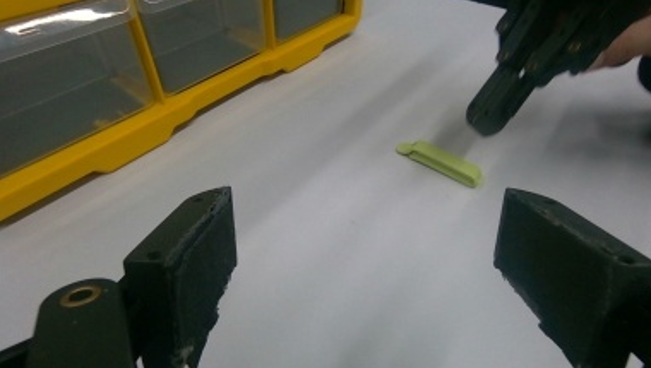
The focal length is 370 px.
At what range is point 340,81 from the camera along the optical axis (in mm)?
368

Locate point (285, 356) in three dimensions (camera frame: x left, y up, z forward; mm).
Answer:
(20, -86, 185)

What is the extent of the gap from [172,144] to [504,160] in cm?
26.3

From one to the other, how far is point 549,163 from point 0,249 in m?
0.382

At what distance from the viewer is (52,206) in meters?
0.248

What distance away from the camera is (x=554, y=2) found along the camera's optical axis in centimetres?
22.3

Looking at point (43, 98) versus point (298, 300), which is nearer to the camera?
point (298, 300)

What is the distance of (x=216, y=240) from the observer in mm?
85

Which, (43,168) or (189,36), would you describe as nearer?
(43,168)

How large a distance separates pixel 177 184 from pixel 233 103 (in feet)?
0.339

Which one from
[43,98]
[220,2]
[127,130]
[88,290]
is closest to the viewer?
[88,290]

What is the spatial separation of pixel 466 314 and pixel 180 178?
0.681 ft

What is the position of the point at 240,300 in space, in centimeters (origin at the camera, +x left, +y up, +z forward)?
(4.7, -6.4, 20.5)

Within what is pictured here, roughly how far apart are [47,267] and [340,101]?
24.8 centimetres

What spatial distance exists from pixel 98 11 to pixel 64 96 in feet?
0.192

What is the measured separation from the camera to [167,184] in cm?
26.5

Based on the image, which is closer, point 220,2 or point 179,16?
point 179,16

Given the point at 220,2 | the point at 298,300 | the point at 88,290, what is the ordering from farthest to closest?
1. the point at 220,2
2. the point at 298,300
3. the point at 88,290

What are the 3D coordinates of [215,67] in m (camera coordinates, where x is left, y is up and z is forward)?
(0.094, 0.099, 0.319)

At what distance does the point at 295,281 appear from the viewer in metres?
0.214

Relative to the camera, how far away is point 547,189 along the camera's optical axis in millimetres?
272

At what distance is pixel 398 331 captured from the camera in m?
0.195

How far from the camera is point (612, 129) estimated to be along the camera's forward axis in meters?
0.326
